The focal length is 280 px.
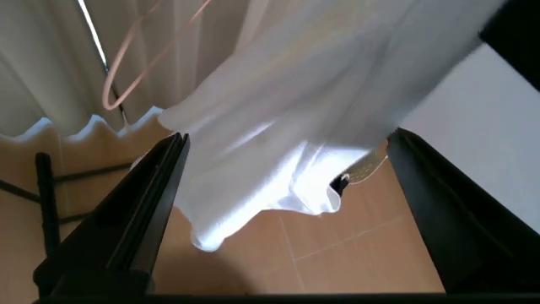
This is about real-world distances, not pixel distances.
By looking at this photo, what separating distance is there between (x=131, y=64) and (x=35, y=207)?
26.40 inches

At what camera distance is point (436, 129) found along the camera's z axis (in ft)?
4.557

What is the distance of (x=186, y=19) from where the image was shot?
0.772 m

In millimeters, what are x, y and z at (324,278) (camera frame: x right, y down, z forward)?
(263, 586, 1279)

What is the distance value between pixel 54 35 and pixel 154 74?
0.312 m

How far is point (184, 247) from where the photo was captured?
1134 millimetres

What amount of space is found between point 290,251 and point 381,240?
523 mm

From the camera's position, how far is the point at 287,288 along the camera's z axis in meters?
1.205

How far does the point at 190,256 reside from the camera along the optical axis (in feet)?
3.706

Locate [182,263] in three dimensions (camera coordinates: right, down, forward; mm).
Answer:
(-343, 448, 1112)

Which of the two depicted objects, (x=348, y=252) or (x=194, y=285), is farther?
(x=348, y=252)

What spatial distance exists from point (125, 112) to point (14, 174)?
0.476 meters

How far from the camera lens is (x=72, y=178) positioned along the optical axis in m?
1.094

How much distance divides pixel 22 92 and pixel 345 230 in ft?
4.566

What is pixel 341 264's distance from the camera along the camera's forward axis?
1326 millimetres

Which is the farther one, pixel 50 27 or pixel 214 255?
pixel 214 255

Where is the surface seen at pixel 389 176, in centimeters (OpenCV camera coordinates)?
(70.8, 14.1, 160.8)

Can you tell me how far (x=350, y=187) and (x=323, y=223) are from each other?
0.267m

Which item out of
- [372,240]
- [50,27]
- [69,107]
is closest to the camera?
[50,27]

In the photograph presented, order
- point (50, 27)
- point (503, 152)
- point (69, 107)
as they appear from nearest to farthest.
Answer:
1. point (50, 27)
2. point (69, 107)
3. point (503, 152)

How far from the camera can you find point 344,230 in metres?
1.396

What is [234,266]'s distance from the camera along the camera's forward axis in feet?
3.843

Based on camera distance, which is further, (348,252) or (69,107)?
(348,252)
